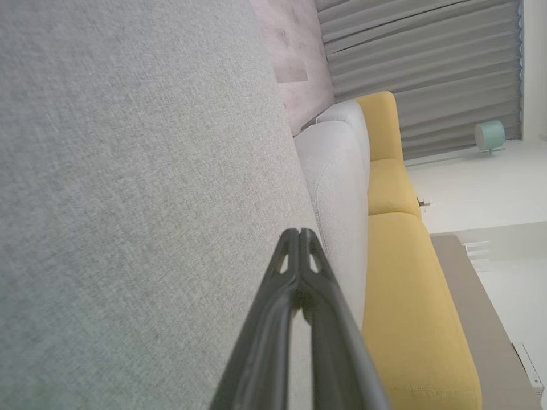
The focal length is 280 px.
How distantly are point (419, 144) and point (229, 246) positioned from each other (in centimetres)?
374.7

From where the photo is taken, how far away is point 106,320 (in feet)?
0.39

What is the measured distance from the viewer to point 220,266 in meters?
0.19

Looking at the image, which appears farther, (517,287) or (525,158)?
(525,158)

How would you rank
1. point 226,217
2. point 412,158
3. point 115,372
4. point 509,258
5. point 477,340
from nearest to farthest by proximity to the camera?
point 115,372, point 226,217, point 477,340, point 509,258, point 412,158

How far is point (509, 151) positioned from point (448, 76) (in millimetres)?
1064

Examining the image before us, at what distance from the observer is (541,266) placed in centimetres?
156.7

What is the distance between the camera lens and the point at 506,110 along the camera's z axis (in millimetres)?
2930

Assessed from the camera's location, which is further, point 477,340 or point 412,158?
point 412,158

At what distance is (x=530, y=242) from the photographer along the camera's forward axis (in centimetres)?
162.5

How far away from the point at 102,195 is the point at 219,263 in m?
0.08

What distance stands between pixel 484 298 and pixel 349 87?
9.249ft

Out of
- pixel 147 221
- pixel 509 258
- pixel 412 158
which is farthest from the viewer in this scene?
pixel 412 158

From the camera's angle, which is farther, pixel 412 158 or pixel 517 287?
pixel 412 158

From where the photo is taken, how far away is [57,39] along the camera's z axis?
0.12m

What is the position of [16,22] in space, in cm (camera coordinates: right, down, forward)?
(-9.8, -7.0, 11.0)

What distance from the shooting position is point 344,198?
2.609 ft

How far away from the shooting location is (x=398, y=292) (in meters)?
1.02

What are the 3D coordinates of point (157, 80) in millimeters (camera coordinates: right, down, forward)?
(-67, -72, 168)

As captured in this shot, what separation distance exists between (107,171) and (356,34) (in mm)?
3648

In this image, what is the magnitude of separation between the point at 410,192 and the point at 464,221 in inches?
17.38

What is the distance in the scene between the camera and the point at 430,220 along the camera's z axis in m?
1.98

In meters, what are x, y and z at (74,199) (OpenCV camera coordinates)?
(-0.080, -0.002, 0.117)
